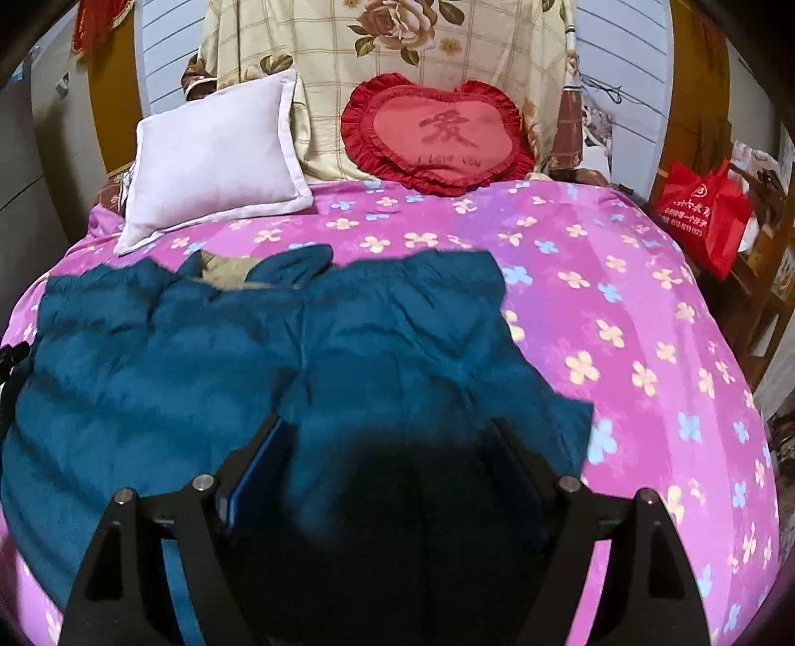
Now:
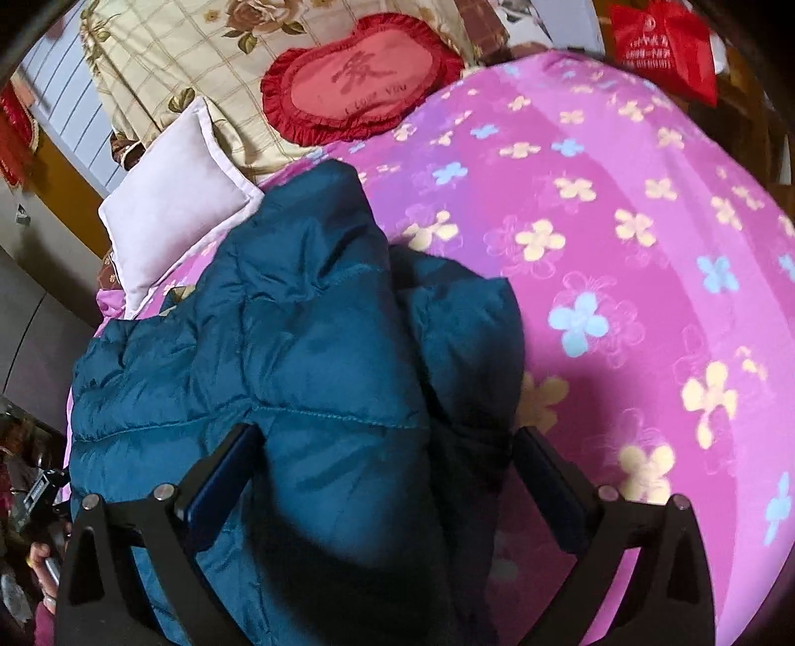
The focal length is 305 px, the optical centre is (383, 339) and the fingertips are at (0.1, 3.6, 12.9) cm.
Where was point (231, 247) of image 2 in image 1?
[382, 286]
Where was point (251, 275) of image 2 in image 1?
[405, 329]
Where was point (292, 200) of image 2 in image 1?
[459, 275]
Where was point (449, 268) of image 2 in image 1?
[535, 375]
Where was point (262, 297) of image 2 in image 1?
[419, 361]
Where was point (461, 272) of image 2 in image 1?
[541, 380]
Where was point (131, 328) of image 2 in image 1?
[170, 282]
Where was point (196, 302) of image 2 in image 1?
[302, 312]
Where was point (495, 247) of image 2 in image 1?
[552, 363]
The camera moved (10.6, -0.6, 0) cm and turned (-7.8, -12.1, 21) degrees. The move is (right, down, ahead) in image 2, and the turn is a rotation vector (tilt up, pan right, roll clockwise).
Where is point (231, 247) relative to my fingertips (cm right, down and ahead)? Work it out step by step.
In image 1: (382, 286)
Lens distortion: too large to triangulate
Depth by eye ≈ 15.2 cm
Right of the camera ≈ -8.6 cm
Down from the camera ≈ -5.2 cm
From the fingertips = (right, down, depth) - fingertips = (-8.6, -5.2, 15.2) - (0.1, 3.6, 12.9) = (-8.7, -8.8, 2.3) cm
Would the fingertips close on that exact spot? no
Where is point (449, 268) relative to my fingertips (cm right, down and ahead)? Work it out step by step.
In image 1: (535, 375)
Lens distortion: too large to triangulate
Depth by eye ≈ 17.0 cm
Right of the camera ≈ 3.8 cm
Down from the camera ≈ -4.1 cm
From the fingertips = (right, down, depth) - fingertips = (3.8, -4.1, 17.0) - (0.1, 3.6, 12.9) = (3.7, -7.7, 4.1) cm
Would the fingertips close on that exact spot? no
